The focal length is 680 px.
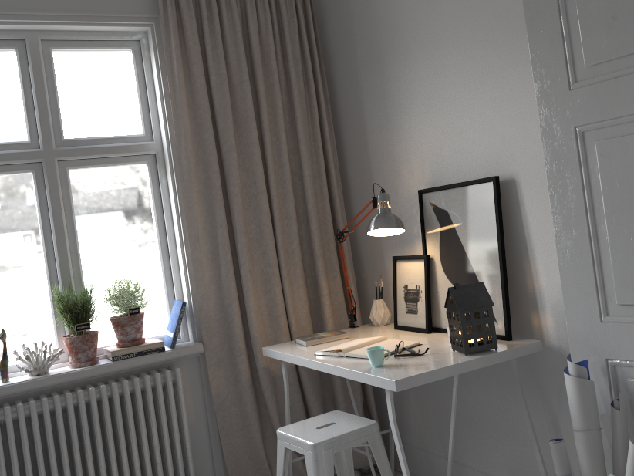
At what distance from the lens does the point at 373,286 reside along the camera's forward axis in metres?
3.51

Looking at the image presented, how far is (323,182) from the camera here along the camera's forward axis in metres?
3.51

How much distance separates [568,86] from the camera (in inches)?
82.1

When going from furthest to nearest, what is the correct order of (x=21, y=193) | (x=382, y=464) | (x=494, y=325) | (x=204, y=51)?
(x=204, y=51) → (x=21, y=193) → (x=382, y=464) → (x=494, y=325)

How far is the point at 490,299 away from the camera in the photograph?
241 cm

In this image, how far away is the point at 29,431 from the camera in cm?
295

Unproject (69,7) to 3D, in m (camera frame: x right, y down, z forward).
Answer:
(-1.12, -1.04, 3.08)

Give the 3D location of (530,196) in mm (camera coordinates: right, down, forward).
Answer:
(774, -151, 2473)

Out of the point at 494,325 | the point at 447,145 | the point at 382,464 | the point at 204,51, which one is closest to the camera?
the point at 494,325

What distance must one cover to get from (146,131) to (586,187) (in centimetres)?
210

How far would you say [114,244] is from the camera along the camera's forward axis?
128 inches

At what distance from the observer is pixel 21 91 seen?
308 centimetres

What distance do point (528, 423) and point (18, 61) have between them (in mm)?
2648

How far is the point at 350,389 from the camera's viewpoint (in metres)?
3.13

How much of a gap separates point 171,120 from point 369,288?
1302mm

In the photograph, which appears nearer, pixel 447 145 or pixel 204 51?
pixel 447 145

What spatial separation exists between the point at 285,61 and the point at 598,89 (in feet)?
6.11

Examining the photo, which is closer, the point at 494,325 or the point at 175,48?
the point at 494,325

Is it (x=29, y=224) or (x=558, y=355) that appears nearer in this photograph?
(x=558, y=355)

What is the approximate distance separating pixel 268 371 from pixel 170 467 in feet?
1.99

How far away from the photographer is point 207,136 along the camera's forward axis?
3229 millimetres

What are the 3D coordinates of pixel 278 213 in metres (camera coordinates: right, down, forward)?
(-0.19, -0.12, 3.38)

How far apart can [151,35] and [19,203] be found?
0.99 meters
